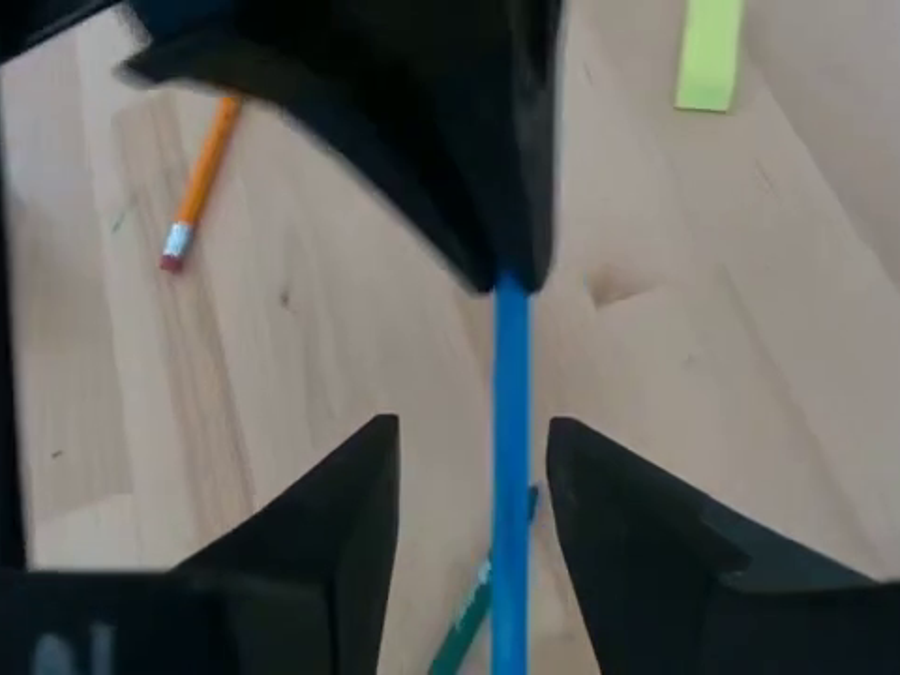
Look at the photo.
> Which sideways direction should the gripper take to stay clear of the blue stick at pixel 512,317?
left
> If the green pen at pixel 462,634 were slid to the blue stick at pixel 512,317, which way would it move in the image, down or up?
up
> If the robot picked up the blue stick at pixel 512,317 and set it down at the green pen at pixel 462,634, would the object move farther from the camera or closer to the camera?
farther
